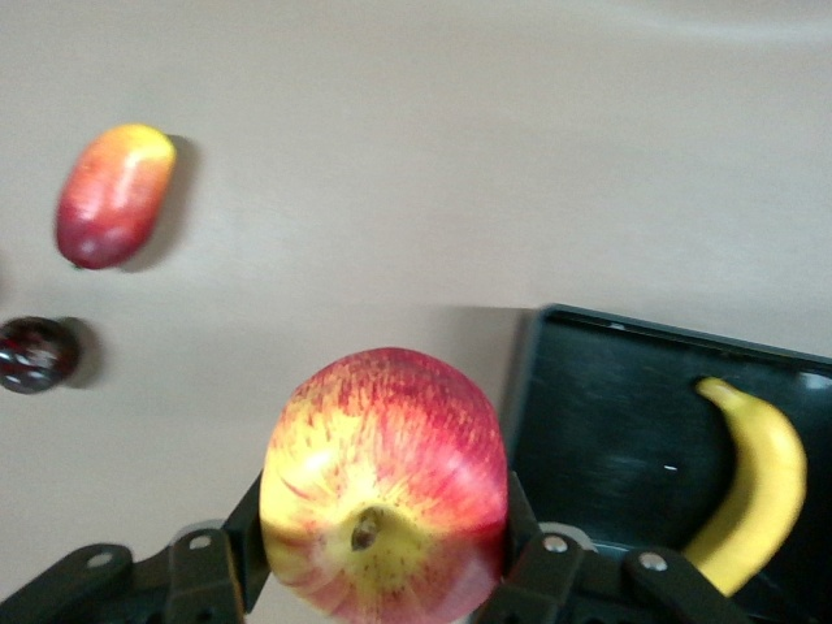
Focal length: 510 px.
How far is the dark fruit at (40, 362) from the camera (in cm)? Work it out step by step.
Actual size ≈ 5.8 cm
Edge pixels: (40, 317), (40, 391)
Apparent size = 391 - 317 = 74 px
Depth = focal length · actual size / apparent size = 510 · 5.8 / 74 = 40.0 cm
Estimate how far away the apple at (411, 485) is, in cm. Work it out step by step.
Actual size ≈ 6.2 cm
Edge pixels: (261, 485), (506, 485)
Apparent size = 506 - 261 = 245 px
Depth = focal length · actual size / apparent size = 510 · 6.2 / 245 = 12.9 cm
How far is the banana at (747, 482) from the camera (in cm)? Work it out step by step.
Actual size ≈ 15.0 cm
Edge pixels: (739, 587), (754, 397)
Apparent size = √((754 - 739)² + (587 - 397)²) = 191 px
Depth = focal length · actual size / apparent size = 510 · 15.0 / 191 = 40.1 cm
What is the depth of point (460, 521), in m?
0.122
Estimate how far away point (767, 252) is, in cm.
40.2
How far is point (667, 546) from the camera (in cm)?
42.5
